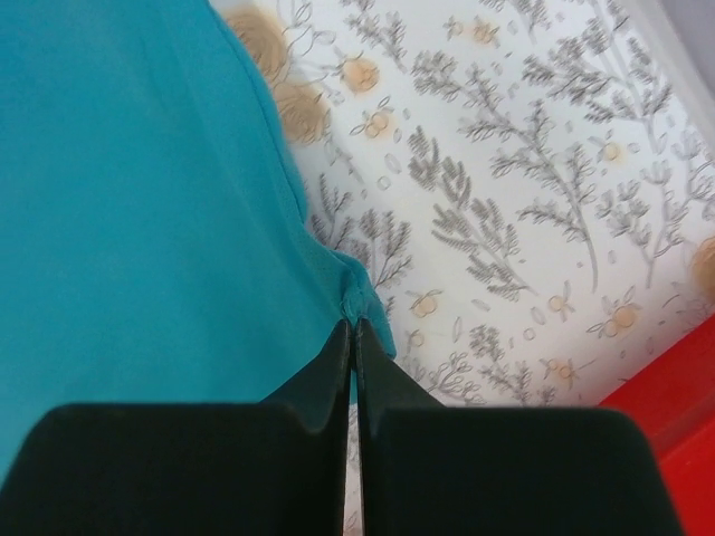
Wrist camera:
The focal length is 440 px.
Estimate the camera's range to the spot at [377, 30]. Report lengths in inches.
about 8.9 inches
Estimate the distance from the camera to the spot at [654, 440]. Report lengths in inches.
about 7.2 inches
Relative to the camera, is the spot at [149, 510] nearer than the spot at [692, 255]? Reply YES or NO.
YES
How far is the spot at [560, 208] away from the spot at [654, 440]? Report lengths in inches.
about 4.8 inches
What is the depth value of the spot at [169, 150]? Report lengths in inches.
about 8.4 inches
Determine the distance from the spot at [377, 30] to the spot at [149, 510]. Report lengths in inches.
about 9.6 inches
